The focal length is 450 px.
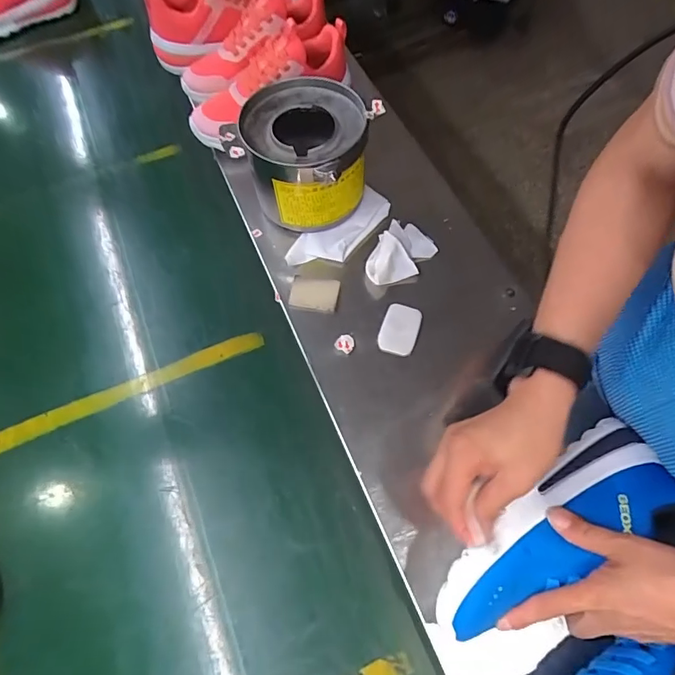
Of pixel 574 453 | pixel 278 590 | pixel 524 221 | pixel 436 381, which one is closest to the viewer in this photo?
pixel 574 453

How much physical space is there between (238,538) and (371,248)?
13.98 inches

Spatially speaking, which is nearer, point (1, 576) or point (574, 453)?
point (574, 453)

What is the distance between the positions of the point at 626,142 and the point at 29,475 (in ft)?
2.004

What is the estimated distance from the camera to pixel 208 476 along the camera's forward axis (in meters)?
0.460

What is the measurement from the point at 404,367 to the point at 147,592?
1.104 ft

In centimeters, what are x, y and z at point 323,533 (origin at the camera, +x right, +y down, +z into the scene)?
(-1.4, 19.5, 44.6)

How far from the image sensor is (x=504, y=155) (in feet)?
5.144

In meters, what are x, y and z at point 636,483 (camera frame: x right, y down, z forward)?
(0.235, 0.115, 0.353)

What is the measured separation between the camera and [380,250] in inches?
20.76

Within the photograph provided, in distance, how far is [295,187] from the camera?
48.8cm

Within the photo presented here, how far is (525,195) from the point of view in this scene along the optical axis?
1.475 metres

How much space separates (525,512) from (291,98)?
0.491 meters

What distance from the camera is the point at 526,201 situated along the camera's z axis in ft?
4.782

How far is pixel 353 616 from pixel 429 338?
0.289m

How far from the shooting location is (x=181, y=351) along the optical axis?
0.539 m

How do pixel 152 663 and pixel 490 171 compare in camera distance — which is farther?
pixel 490 171

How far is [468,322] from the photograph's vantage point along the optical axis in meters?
0.518

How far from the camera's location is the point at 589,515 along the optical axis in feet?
1.112

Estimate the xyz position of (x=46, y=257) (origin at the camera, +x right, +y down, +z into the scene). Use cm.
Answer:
(-41.0, -11.3, 63.2)

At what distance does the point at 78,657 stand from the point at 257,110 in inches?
22.64

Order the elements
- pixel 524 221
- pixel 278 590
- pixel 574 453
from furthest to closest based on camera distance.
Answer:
1. pixel 524 221
2. pixel 278 590
3. pixel 574 453

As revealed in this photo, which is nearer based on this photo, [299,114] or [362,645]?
[362,645]
